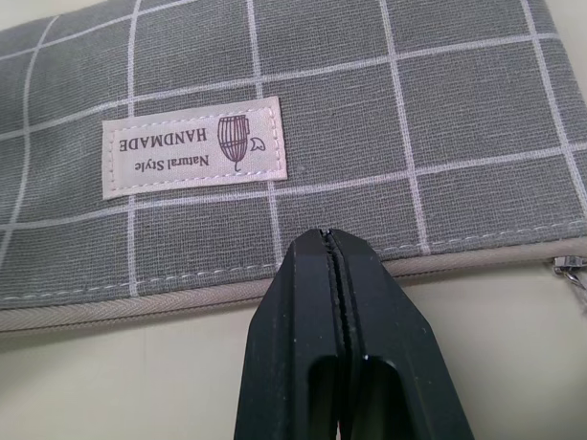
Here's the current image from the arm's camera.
Let me know the depth of the white label at [193, 147]. [m] It's 0.110m away.
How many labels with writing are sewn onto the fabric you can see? One label
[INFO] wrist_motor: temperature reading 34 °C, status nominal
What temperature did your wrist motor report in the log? 34 °C
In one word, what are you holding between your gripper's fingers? Nothing
Distance from the white label at [193, 147] to pixel [132, 224] (m)? I get 0.028m.
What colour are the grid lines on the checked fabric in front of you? White
Distance between pixel [520, 396] and pixel [136, 253] please
[m] Approximately 0.103m.
Any idea how far pixel [188, 165] is from pixel [562, 337] (m)? Roughly 0.108m.
